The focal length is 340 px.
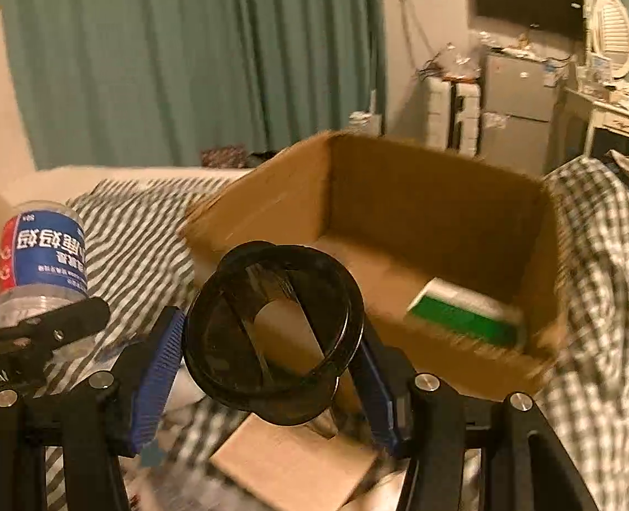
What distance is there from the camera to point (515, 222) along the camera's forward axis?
31.7cm

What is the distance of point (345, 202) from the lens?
0.428 metres

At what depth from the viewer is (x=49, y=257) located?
142mm

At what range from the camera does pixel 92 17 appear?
0.812 metres

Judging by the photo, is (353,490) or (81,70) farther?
(81,70)

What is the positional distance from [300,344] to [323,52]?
2087 mm

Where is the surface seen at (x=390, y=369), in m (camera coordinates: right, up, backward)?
(0.021, -0.031, -0.087)

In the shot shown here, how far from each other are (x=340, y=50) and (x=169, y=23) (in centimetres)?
105.0

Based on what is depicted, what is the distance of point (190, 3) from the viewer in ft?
4.387

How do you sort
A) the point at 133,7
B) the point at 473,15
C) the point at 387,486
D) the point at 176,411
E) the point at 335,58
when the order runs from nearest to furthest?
1. the point at 387,486
2. the point at 176,411
3. the point at 133,7
4. the point at 473,15
5. the point at 335,58

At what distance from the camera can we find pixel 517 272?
33.9cm

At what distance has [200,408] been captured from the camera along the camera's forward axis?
0.285m

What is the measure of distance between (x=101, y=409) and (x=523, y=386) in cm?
18.2

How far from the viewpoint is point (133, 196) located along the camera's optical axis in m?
0.585

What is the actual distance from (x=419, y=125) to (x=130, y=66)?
161.5 cm

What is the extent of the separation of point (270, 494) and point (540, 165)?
1.906 metres

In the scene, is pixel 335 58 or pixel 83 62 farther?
pixel 335 58

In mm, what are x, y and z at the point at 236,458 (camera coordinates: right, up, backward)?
(-53, -157, -225)

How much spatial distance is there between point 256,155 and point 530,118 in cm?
171.7

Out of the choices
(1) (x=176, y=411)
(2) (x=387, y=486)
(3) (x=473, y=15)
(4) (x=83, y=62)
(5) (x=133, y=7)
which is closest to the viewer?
(2) (x=387, y=486)

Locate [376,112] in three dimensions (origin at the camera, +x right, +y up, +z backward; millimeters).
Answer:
(408, 874, -1971)

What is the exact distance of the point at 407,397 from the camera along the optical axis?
78mm
